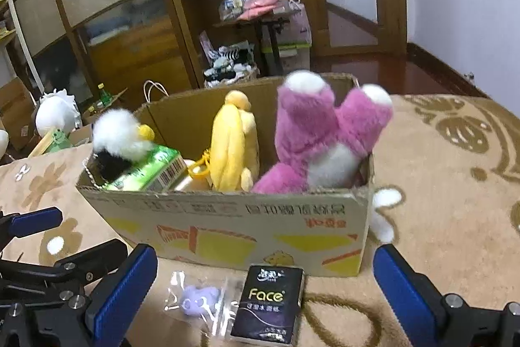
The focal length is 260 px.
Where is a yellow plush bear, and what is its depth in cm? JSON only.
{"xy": [235, 151], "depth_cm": 21.6}
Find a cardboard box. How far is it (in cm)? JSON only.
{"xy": [316, 233], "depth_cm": 15.5}
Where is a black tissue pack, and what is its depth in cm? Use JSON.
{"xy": [270, 304], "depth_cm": 17.2}
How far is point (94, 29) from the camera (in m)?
1.113
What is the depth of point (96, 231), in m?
0.295
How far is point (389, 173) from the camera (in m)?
0.266
